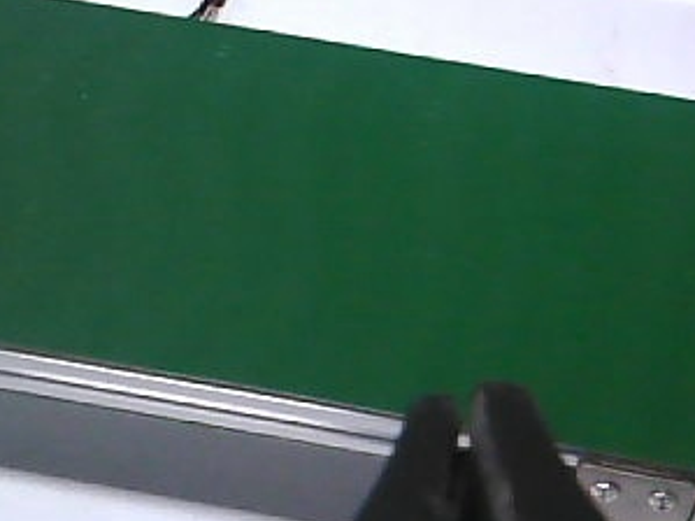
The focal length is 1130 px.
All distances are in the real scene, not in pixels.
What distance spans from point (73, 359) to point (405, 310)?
0.095 meters

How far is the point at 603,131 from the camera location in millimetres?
384

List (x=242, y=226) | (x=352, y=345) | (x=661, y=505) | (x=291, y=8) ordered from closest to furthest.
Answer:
(x=661, y=505) < (x=352, y=345) < (x=242, y=226) < (x=291, y=8)

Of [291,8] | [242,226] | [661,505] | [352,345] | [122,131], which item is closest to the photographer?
[661,505]

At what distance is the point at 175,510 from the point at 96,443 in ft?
0.118

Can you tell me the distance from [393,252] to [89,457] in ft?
0.375

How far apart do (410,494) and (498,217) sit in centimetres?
27.5

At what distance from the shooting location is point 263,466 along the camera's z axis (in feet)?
1.162

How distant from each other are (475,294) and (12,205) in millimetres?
146

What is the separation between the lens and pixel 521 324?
337 millimetres

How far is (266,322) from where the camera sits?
1.115 ft

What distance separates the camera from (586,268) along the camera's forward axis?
13.74 inches

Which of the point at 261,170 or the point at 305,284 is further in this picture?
the point at 261,170

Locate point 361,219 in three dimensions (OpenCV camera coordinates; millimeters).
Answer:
(4, -13, 363)

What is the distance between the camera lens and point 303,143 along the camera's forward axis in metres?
0.384

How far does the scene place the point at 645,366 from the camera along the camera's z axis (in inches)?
12.87

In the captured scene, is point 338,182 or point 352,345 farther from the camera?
point 338,182

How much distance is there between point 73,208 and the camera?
0.367 m

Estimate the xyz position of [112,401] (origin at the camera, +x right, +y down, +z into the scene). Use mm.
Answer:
(-66, 40, 340)

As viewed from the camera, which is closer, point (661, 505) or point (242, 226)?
point (661, 505)

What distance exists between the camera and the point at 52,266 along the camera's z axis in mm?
354

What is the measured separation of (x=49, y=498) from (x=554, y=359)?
0.554 ft

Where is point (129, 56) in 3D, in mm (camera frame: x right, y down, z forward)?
(-77, -72, 409)
